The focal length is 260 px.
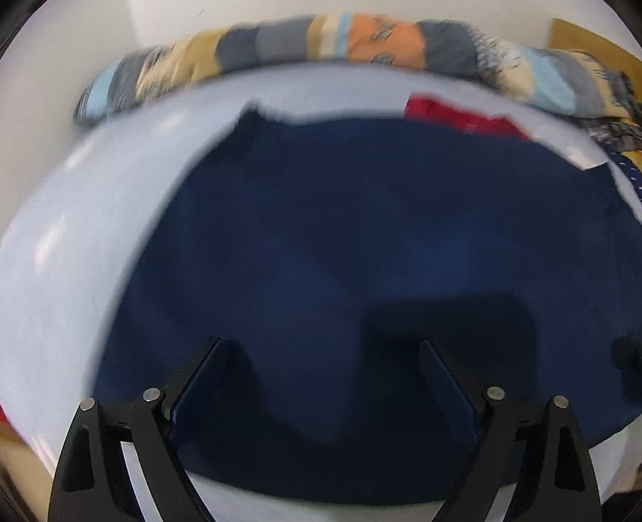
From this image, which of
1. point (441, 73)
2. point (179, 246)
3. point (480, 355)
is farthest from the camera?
point (441, 73)

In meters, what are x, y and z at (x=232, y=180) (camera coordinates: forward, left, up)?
(0.182, 0.067, 0.061)

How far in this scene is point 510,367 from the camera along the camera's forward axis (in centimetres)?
9.6

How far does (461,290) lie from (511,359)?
4.8cm

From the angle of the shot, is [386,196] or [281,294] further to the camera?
[386,196]

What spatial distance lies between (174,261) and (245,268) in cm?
5.2

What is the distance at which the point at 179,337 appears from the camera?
0.403ft

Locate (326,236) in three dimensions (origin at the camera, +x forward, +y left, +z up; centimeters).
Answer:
(14.6, -0.3, 1.4)

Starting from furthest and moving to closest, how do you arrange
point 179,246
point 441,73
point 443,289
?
point 441,73, point 179,246, point 443,289

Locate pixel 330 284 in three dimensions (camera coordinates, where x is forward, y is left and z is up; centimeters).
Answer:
(13.2, -0.5, -1.2)

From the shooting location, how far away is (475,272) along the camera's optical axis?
0.126 m

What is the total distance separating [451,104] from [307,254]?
380 millimetres

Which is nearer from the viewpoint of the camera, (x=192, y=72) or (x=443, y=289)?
(x=443, y=289)

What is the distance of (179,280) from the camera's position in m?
0.140

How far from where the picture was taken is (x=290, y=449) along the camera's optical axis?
0.304 feet

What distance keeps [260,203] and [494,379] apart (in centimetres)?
17.3

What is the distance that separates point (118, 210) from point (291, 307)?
0.820 feet

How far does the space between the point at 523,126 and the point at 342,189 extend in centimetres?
40.3

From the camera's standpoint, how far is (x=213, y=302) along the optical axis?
13.3 centimetres

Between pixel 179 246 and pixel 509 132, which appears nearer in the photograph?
pixel 179 246

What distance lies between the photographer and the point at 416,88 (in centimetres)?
36.2

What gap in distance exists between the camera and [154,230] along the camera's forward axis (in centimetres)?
16.4

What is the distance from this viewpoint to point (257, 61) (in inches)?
18.35
